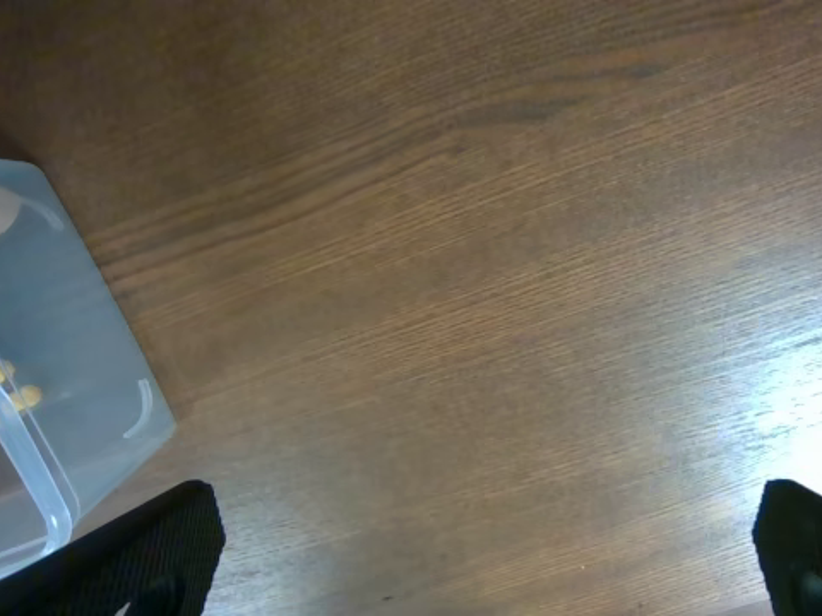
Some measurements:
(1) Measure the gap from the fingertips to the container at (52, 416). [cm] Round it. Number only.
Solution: 23
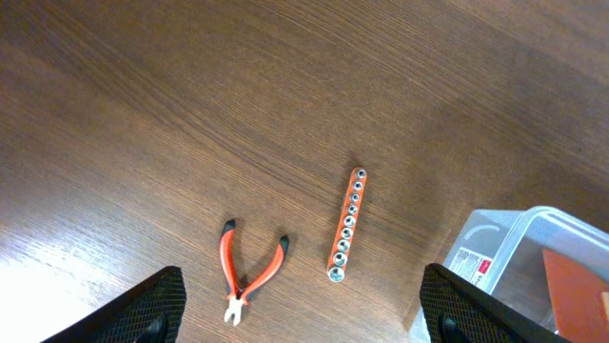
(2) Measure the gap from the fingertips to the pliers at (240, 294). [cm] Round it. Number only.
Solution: 26
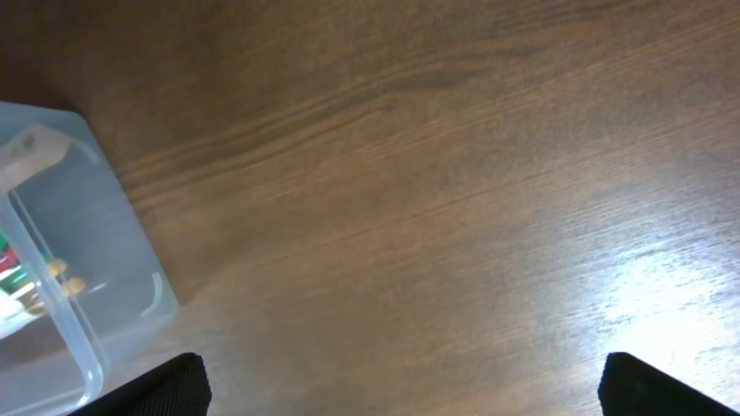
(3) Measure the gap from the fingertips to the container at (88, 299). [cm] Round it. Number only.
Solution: 23
